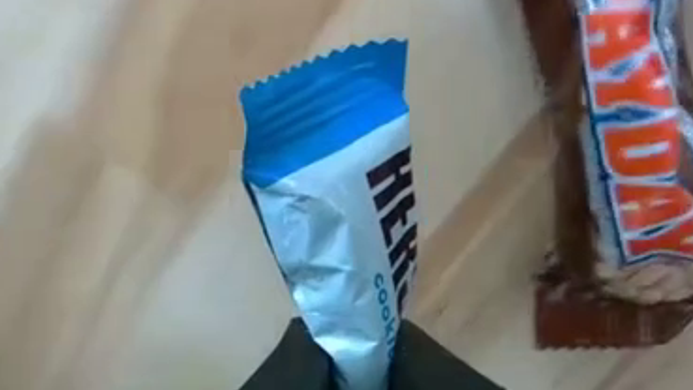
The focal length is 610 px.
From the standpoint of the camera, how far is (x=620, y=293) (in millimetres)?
121

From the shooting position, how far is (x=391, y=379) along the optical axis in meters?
0.088

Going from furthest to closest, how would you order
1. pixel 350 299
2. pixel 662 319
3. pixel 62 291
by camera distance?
pixel 62 291 → pixel 662 319 → pixel 350 299

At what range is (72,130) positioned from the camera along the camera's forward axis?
13.3 centimetres

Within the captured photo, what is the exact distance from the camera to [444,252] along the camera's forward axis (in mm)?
141

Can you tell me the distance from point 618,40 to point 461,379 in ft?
0.196

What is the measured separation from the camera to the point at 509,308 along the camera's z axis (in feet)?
0.477

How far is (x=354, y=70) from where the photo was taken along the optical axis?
0.281ft

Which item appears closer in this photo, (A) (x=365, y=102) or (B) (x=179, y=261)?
(A) (x=365, y=102)

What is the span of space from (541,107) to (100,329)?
0.117 metres

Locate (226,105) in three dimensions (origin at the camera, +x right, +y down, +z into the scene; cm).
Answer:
(-2.6, -1.9, 13.1)

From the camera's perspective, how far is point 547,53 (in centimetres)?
11.0

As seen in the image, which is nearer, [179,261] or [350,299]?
[350,299]

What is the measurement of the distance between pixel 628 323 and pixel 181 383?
10.7 cm

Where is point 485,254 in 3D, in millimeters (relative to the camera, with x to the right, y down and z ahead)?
(31, 14, 141)

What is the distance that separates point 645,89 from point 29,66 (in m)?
0.120

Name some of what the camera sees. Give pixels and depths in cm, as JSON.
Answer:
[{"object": "brown-wrapped bar", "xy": [628, 119], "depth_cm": 10.3}, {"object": "blue-and-white candy bar", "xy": [335, 194], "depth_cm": 7.9}]

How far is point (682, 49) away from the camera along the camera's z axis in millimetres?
107
